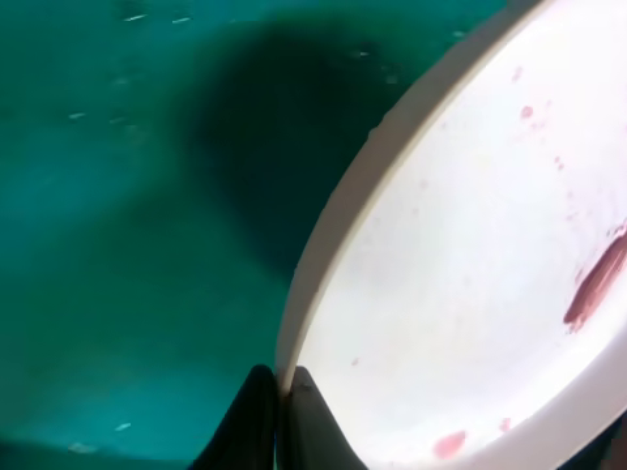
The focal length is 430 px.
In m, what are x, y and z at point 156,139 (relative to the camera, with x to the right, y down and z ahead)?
(-0.057, -0.035, 0.149)

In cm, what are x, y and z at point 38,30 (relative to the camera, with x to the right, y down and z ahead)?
(-8.6, -6.4, 12.5)

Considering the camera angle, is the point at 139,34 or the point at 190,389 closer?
the point at 139,34

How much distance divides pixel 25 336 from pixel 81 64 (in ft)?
0.32

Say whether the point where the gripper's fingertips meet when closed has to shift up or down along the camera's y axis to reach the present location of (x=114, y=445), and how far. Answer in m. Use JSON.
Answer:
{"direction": "down", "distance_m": 0.054}

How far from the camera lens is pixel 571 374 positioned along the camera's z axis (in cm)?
17.7

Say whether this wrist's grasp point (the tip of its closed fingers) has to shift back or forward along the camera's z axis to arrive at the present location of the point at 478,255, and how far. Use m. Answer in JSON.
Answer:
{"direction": "forward", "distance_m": 0.040}

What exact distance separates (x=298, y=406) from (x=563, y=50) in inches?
4.40

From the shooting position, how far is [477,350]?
0.15 m

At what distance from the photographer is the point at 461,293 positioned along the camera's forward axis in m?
0.14

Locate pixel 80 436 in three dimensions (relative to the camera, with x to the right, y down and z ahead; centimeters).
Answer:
(-9.4, 8.1, 16.1)

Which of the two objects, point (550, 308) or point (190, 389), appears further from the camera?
point (190, 389)

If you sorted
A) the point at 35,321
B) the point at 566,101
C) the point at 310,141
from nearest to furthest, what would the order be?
the point at 566,101 < the point at 35,321 < the point at 310,141

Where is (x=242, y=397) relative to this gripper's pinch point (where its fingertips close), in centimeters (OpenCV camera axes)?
(-0.4, -0.5, -1.9)

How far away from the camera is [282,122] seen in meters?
0.17

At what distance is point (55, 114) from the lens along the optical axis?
0.434ft

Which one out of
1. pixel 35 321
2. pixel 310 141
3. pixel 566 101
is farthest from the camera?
pixel 310 141

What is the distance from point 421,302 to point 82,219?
0.12 meters

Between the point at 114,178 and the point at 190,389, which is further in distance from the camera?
the point at 190,389

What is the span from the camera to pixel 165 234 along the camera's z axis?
0.16 m

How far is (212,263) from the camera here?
0.17 meters

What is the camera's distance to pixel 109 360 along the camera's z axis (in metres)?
0.16

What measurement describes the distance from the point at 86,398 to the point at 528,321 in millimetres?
169

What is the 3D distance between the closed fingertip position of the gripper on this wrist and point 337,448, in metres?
0.04

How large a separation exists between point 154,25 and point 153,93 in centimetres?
2.2

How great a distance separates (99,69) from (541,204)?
0.15 meters

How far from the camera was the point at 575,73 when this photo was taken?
0.397 feet
